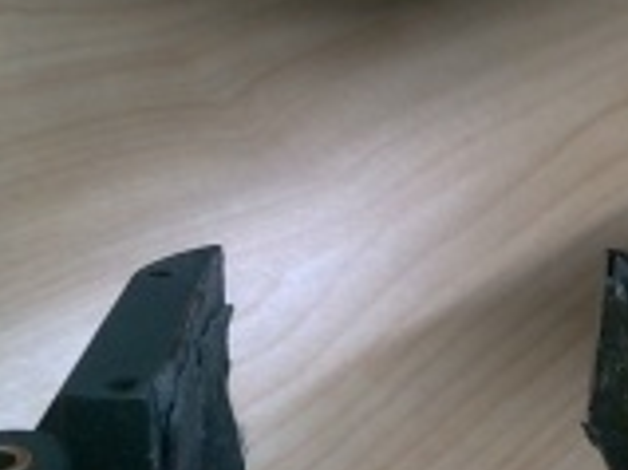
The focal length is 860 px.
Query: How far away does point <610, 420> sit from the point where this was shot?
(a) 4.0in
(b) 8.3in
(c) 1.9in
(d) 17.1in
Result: a
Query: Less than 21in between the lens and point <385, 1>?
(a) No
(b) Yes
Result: b
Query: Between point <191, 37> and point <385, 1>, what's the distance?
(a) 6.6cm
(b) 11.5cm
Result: a
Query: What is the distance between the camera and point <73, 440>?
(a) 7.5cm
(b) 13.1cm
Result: a
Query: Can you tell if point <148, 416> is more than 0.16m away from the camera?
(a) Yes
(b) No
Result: b
